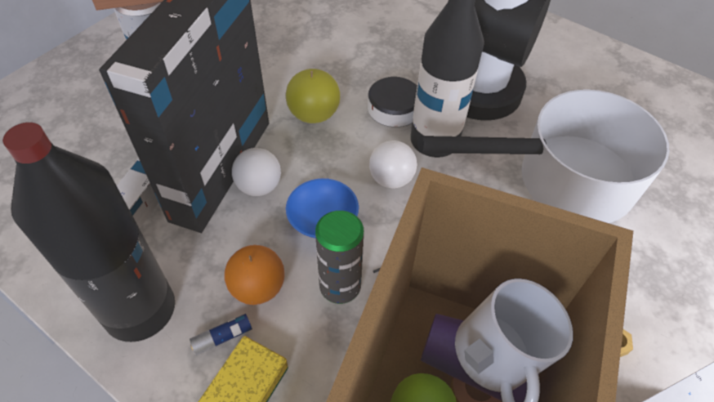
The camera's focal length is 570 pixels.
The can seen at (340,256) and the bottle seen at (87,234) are 25cm apart.
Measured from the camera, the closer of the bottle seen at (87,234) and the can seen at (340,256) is the bottle.
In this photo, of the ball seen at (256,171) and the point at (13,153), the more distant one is the ball seen at (256,171).
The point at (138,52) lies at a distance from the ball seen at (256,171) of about 23cm.
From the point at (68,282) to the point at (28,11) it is 58cm.
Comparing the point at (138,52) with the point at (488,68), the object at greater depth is the point at (488,68).
